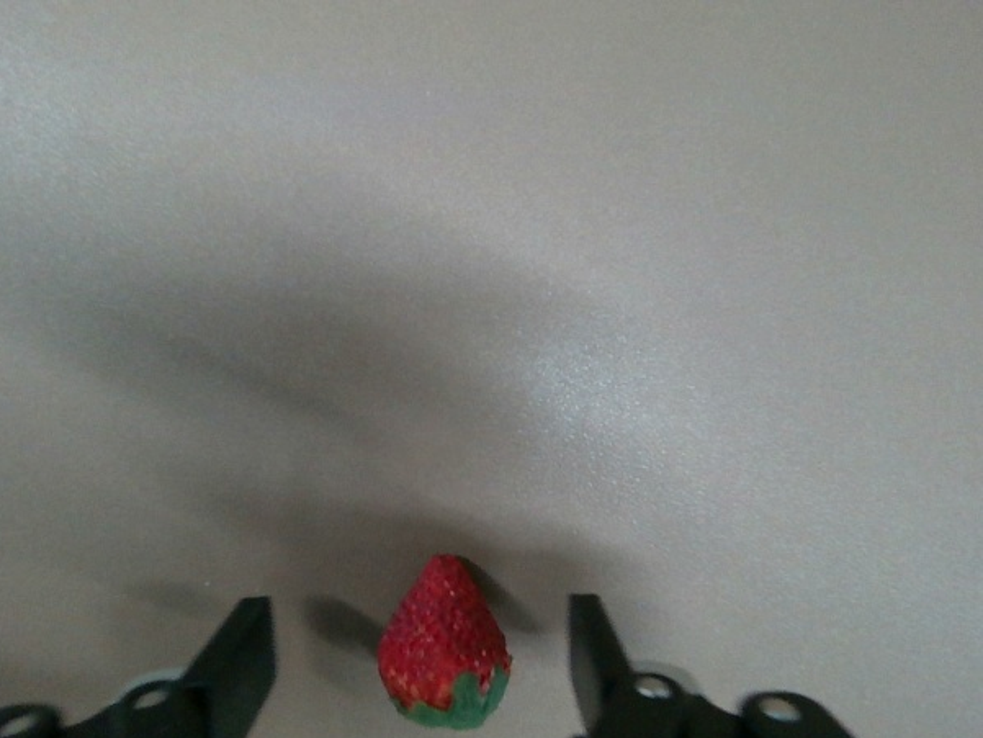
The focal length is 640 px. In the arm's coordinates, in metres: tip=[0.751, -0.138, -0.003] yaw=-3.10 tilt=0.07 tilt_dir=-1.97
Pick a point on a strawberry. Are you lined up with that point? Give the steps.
Strawberry: at (444, 645)
Where the gripper would land: (421, 625)
Error right in the image ≈ 0.006 m
Error up in the image ≈ 0.005 m (measured in the arm's xy plane; from this camera angle, the point appears below the landing spot)
Image right, in the arm's axes = (cos(yaw), sin(yaw)) = (cos(-3.10), sin(-3.10)) = (-0.999, -0.042)
Image up, in the arm's axes = (-sin(yaw), cos(yaw)) = (0.042, -0.999)
Move = error right × image right + error up × image up = 0.006 × (-0.999, -0.042) + 0.005 × (0.042, -0.999) = (-0.006, -0.005) m
Goal = tip + move = (0.751, -0.138) + (-0.006, -0.005) = (0.745, -0.143) m
Length of the move = √((-0.006)² + (-0.005)²) = 0.008 m
Lined up (within 0.02 m)? 0.008 < 0.02, so yes
